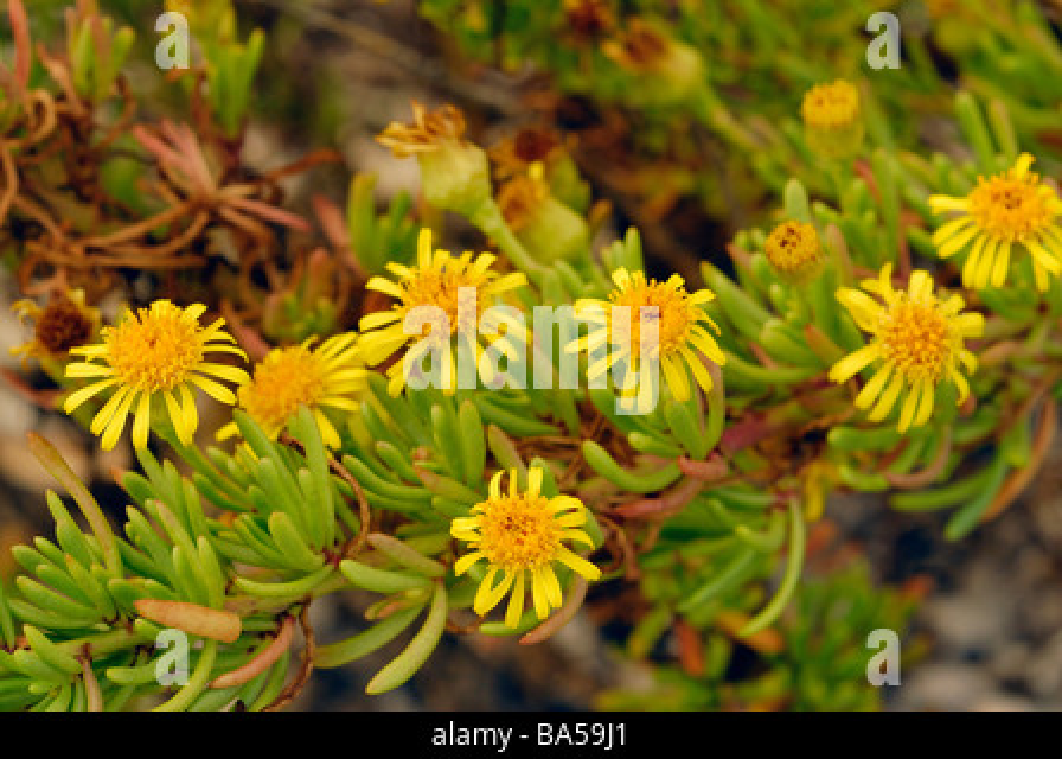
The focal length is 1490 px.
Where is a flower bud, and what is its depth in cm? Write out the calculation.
Position in the image: (833, 119)
Edges: (828, 84), (837, 157)
Size in the image = √((837 − 828)² + (157 − 84)²) = 74 px
Actual size ≈ 1.1 cm
Depth = focal length × actual size ÷ size in the image = 1490 × 1.1 ÷ 74 = 22.1 cm
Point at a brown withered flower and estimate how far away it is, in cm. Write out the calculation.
Position in the image: (442, 157)
Edges: (413, 103), (482, 205)
Size in the image = √((482 − 413)² + (205 − 103)²) = 123 px
Actual size ≈ 1.8 cm
Depth = focal length × actual size ÷ size in the image = 1490 × 1.8 ÷ 123 = 21.8 cm
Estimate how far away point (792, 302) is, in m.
0.211
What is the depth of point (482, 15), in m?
0.287
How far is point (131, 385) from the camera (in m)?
0.195
